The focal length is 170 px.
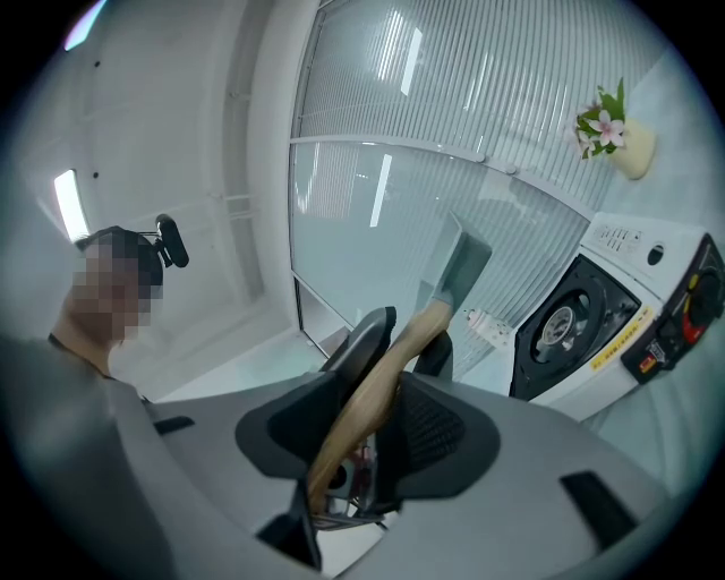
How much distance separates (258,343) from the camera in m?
2.030

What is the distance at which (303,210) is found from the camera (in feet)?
3.700

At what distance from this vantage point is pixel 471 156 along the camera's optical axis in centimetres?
40.0

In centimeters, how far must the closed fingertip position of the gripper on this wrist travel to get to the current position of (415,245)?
65.3

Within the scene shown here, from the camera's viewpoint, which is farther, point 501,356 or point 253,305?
point 253,305

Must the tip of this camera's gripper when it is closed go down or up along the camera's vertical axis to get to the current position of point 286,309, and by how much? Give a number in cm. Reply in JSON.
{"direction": "down", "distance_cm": 21.2}

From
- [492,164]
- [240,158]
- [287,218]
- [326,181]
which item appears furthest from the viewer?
[240,158]

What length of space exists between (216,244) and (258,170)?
3.571 ft

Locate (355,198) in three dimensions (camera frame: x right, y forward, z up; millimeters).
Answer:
(-47, 790, 453)

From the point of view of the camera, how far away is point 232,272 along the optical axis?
2110 mm

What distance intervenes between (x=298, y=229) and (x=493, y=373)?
1.512 meters

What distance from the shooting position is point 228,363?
174.3 cm

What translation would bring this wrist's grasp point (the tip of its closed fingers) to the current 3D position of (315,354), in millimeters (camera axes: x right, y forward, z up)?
(-591, 1859, -731)

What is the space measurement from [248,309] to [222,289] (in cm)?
53.2

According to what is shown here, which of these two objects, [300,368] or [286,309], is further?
[286,309]

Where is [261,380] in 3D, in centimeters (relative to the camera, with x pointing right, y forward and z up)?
(-119.6, 166.3, -104.6)

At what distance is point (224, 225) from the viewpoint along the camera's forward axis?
171.2 centimetres

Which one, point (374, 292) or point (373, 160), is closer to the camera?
point (373, 160)

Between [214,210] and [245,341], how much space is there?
174.0 cm

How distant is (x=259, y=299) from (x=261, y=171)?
1.992m

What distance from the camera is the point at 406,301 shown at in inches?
32.18

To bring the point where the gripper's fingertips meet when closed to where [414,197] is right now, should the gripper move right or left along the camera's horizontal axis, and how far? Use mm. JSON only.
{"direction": "right", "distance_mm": 197}

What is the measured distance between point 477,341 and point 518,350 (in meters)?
0.395

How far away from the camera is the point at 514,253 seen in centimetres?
43.7

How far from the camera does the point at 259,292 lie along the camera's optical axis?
8.610 feet

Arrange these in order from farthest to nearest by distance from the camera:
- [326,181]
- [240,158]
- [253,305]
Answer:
[253,305] > [240,158] > [326,181]

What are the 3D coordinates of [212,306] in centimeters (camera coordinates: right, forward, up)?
(-230.3, 207.5, -25.3)
